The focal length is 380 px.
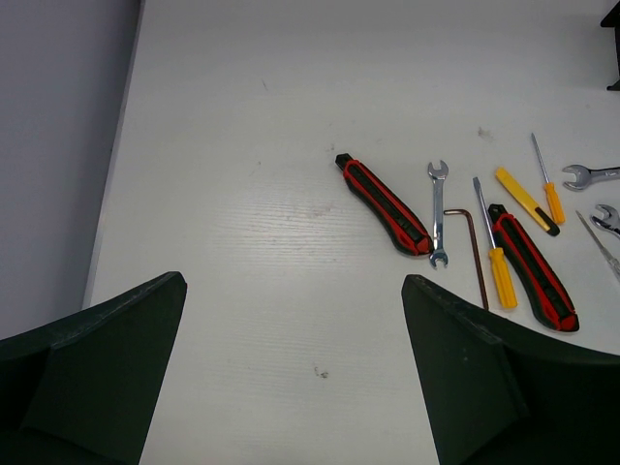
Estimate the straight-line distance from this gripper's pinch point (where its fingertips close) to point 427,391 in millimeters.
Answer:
62

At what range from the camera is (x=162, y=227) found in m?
0.473

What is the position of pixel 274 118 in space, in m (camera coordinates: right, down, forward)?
(-0.042, -0.159, 0.501)

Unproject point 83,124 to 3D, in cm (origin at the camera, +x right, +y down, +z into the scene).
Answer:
(-28.7, -14.7, 48.4)

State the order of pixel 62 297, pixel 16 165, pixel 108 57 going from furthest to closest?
1. pixel 108 57
2. pixel 62 297
3. pixel 16 165

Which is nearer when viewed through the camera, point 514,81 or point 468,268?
point 468,268

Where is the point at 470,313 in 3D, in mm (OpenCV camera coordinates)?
(43, 20, 99)

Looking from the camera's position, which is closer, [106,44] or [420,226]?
[420,226]

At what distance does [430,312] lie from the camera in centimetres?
11.7

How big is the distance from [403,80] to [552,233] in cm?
26.7

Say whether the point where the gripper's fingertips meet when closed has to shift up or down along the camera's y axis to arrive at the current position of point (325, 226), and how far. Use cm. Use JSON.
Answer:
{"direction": "up", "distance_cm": 3.2}

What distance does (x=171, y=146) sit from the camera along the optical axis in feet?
1.644

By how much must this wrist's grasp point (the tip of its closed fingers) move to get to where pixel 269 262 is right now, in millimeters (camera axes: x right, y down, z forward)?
(-38, 11, 303)

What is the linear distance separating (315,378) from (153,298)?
12.93 inches

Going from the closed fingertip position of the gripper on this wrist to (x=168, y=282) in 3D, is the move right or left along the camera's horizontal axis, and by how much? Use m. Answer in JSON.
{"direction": "left", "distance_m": 0.044}

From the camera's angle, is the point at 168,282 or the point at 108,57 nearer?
the point at 168,282

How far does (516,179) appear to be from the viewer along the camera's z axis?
0.459 meters

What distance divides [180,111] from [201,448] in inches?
16.43

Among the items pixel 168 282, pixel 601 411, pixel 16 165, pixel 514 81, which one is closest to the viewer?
pixel 601 411

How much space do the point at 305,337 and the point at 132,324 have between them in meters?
0.336

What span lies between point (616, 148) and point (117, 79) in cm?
67.7

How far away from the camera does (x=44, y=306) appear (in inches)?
16.85

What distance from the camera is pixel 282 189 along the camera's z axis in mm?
475

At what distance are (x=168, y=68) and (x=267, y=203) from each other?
0.256m

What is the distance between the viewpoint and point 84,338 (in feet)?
0.277

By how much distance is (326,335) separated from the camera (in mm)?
427

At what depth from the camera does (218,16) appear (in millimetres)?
551
